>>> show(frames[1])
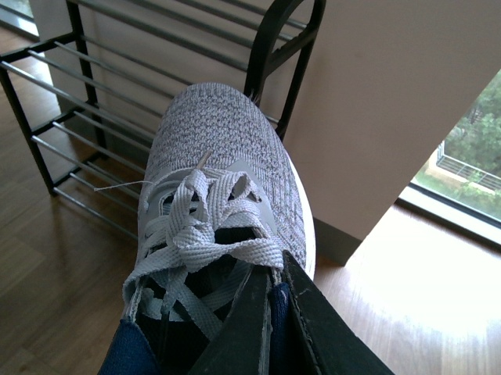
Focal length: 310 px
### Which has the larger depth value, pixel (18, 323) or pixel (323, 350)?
pixel (18, 323)

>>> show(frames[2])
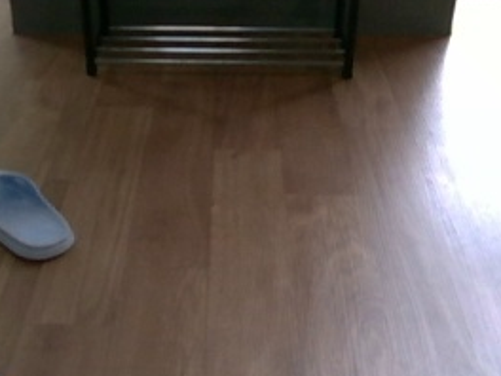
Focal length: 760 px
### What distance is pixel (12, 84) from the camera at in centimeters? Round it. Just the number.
136

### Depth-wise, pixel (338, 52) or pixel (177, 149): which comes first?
pixel (177, 149)

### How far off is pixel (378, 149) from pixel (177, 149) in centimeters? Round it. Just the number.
31

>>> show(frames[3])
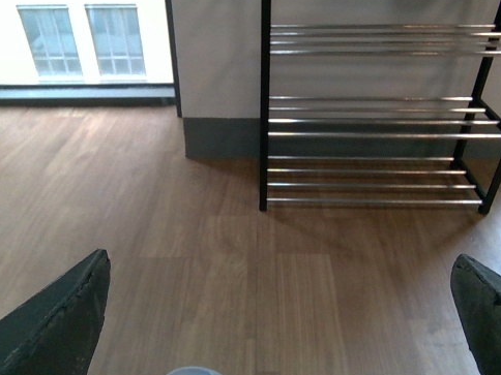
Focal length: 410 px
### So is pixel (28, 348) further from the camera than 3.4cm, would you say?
Yep

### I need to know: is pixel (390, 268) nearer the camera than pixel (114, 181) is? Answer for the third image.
Yep

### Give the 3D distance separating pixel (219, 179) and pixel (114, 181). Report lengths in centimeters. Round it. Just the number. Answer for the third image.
27

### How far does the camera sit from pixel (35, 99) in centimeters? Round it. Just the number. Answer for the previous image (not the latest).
131

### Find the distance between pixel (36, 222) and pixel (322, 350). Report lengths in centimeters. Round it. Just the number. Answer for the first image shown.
92

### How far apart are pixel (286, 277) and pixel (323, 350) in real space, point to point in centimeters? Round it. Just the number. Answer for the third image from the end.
2

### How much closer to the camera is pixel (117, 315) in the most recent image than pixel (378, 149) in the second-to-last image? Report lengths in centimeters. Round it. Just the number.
48

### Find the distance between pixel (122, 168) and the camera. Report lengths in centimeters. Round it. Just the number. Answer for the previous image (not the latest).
112

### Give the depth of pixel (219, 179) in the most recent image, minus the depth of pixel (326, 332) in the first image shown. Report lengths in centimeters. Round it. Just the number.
101

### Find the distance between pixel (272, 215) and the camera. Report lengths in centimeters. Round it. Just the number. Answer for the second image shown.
103

